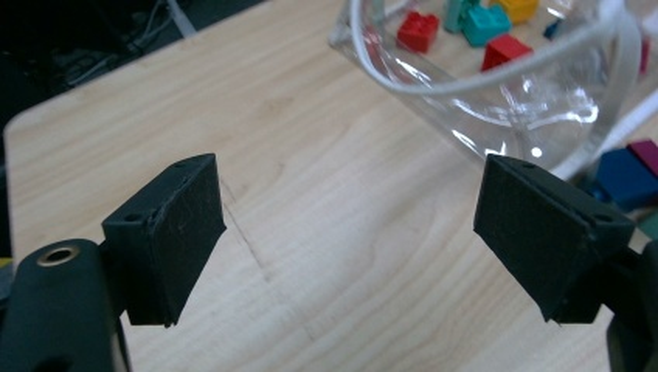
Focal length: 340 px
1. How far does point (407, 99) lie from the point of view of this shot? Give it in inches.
~11.5 in
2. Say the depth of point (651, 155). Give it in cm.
~19.4 cm
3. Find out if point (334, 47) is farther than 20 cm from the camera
yes
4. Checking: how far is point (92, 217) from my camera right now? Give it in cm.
~26.3 cm
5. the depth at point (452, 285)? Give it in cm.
~19.9 cm
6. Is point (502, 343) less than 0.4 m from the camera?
yes
